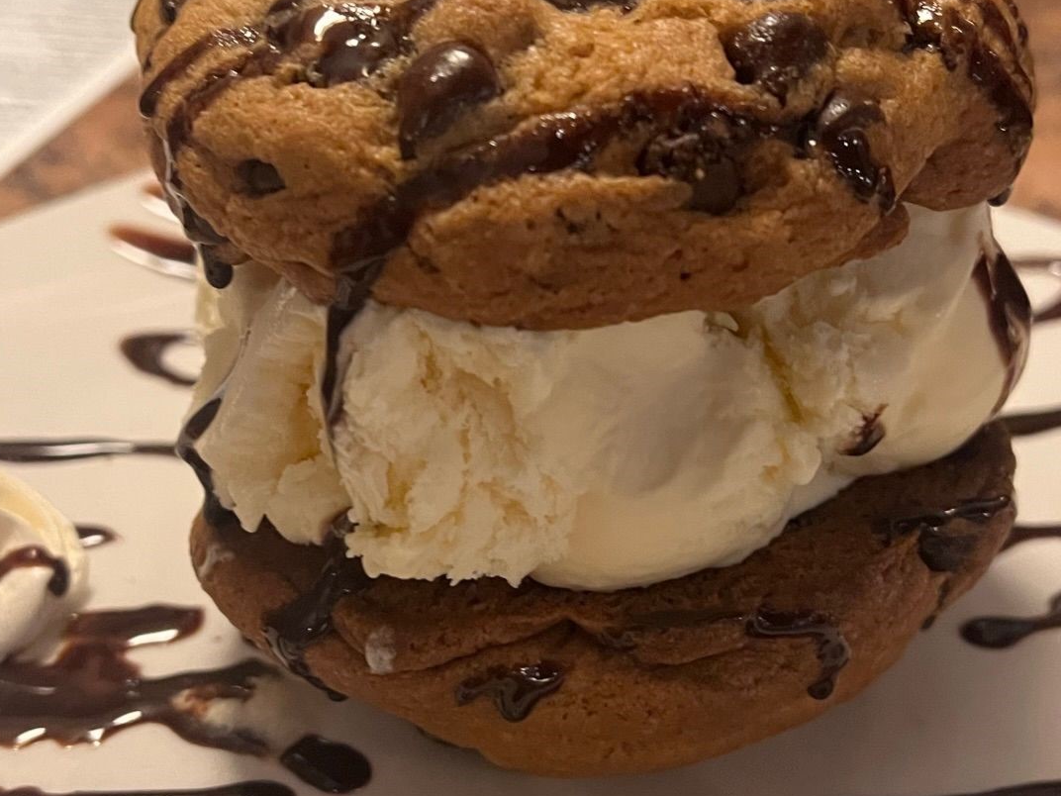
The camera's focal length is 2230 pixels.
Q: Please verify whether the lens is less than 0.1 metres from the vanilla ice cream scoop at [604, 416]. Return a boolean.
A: false
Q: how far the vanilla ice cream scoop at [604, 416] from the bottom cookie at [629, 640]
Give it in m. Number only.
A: 0.027
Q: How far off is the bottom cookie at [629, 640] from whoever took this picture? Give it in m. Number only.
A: 0.255
